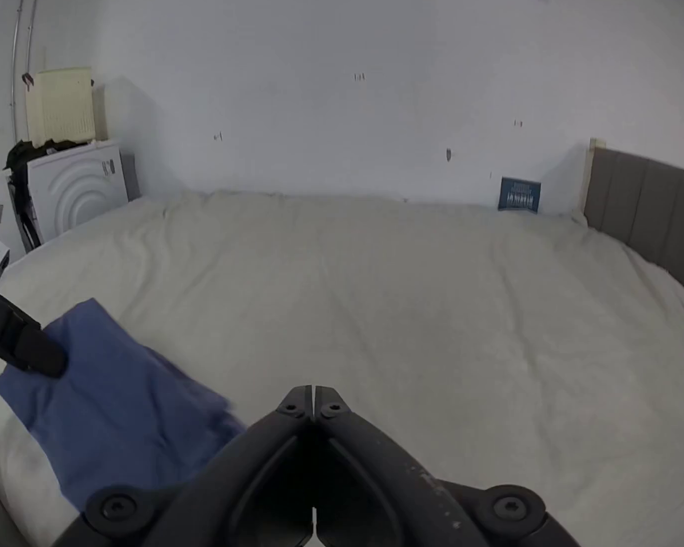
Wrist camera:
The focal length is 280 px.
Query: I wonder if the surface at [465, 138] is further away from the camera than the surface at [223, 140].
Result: no
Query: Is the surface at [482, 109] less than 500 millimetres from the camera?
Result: no
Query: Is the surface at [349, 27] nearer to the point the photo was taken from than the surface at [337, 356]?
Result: no
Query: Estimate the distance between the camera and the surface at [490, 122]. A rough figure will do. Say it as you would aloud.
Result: eight hundred seventy-two millimetres
